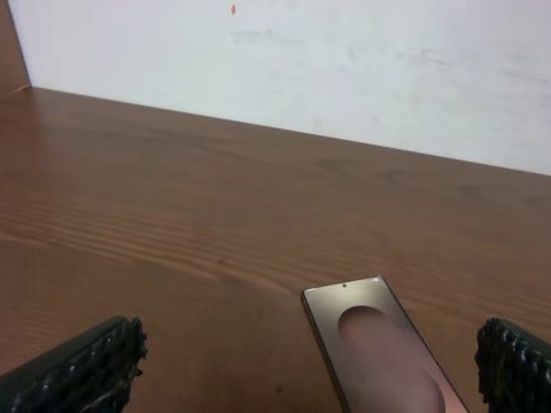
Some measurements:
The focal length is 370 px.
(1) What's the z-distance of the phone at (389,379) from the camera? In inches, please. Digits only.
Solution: 9.9
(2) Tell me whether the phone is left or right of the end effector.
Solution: right
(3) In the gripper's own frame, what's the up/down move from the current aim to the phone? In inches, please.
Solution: 5.7 down
